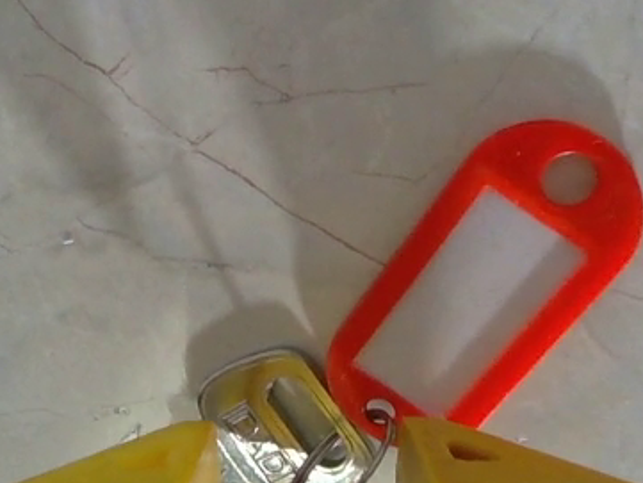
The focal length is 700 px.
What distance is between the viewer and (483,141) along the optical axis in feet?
0.270

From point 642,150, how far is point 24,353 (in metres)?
0.092

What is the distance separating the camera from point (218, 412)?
10.3cm

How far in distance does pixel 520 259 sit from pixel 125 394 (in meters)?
0.062

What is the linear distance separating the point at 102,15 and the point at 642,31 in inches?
2.52

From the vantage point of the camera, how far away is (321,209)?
9.0cm

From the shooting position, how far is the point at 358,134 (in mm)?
85

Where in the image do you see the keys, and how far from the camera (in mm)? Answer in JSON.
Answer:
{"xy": [419, 335], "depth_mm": 93}

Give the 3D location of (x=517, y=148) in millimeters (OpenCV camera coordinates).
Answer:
(23, -11, 81)

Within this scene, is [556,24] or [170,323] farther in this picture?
[170,323]

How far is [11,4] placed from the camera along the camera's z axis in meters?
0.089

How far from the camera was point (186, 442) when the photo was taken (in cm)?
8.4

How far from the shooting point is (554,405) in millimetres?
93

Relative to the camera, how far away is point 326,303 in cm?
9.4

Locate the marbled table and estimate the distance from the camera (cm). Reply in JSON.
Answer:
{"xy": [0, 122], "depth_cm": 9.6}

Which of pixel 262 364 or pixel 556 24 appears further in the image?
pixel 262 364

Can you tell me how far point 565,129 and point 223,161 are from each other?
42mm

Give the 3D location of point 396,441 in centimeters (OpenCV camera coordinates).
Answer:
(1.0, 2.7, 9.9)
